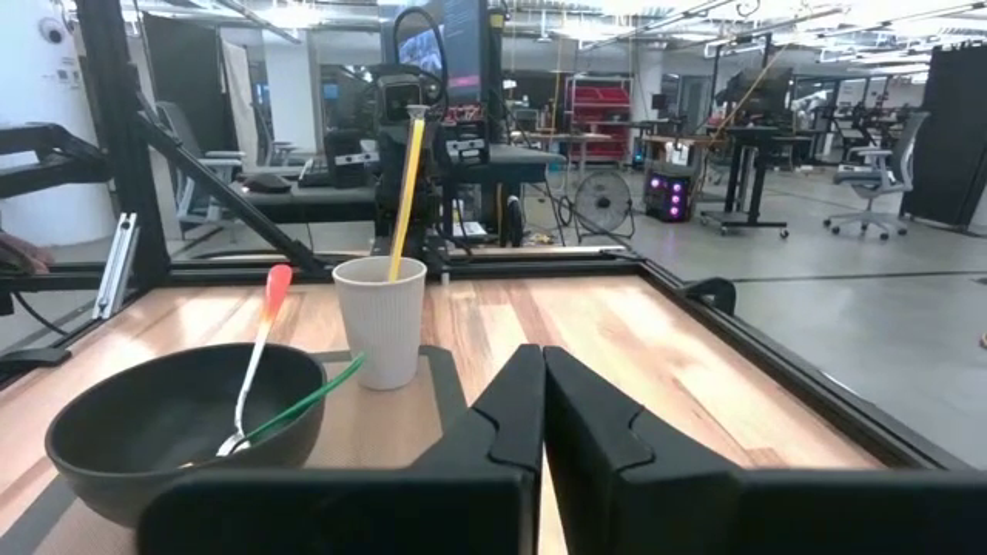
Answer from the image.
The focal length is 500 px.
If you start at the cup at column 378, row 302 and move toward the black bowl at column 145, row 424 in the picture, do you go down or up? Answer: Down.
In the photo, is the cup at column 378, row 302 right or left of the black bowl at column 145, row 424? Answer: Right.
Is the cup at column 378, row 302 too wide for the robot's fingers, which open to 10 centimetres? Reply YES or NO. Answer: NO.
